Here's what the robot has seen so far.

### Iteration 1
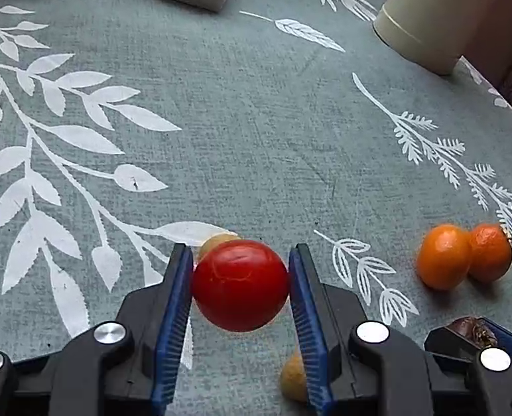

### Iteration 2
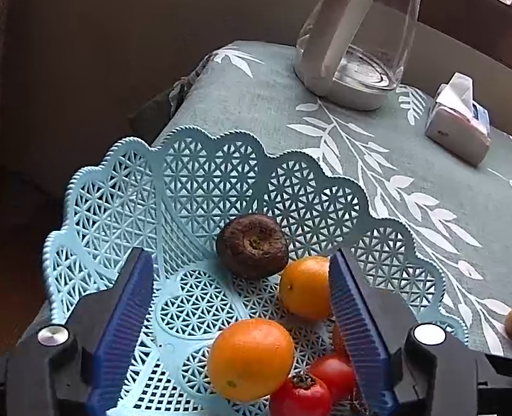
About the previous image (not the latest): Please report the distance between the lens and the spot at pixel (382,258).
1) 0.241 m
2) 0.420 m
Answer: 1)
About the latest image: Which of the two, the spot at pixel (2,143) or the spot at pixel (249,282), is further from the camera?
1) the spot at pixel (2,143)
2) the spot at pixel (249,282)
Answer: 1)
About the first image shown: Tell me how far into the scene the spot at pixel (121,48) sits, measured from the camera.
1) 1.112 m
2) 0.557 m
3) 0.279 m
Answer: 3)
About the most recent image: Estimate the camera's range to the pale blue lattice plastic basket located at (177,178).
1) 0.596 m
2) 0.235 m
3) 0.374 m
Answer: 2)
